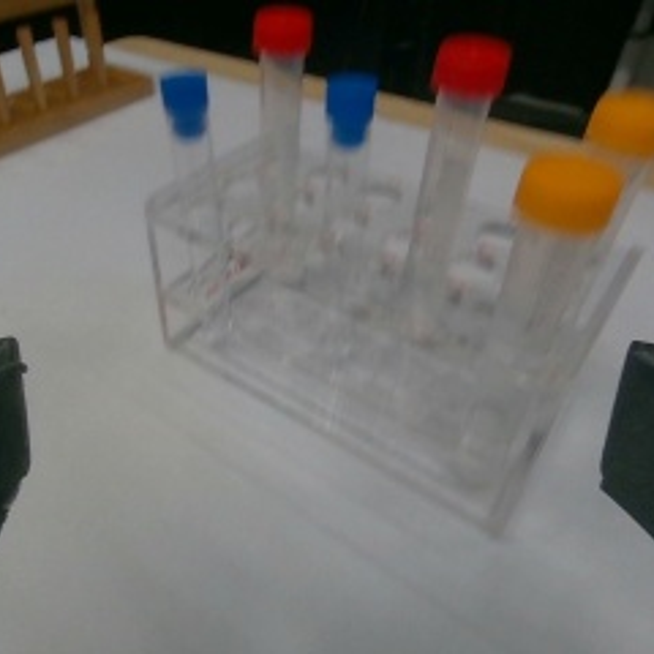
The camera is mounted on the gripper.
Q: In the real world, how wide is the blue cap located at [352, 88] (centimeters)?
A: 1.4 centimetres
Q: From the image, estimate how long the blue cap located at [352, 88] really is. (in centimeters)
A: 2.2 centimetres
